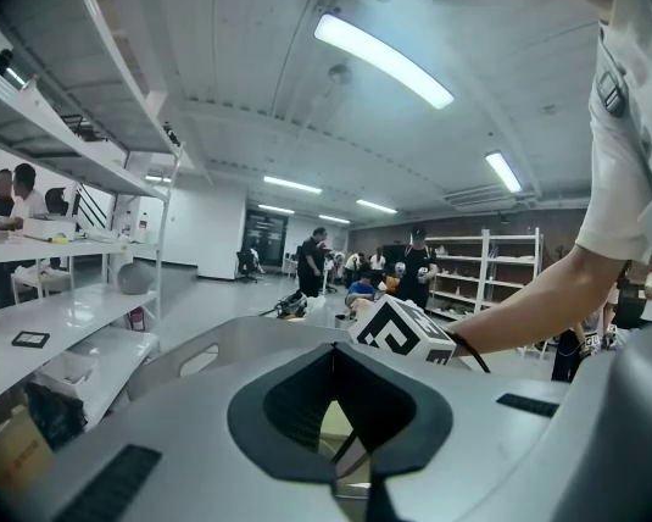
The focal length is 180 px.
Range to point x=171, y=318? The depth is 2377 mm.
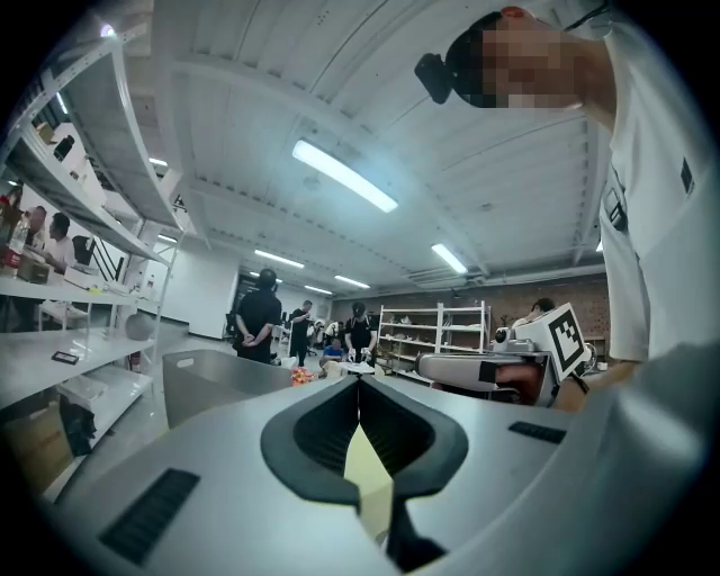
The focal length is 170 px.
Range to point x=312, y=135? The depth is 1411 mm.
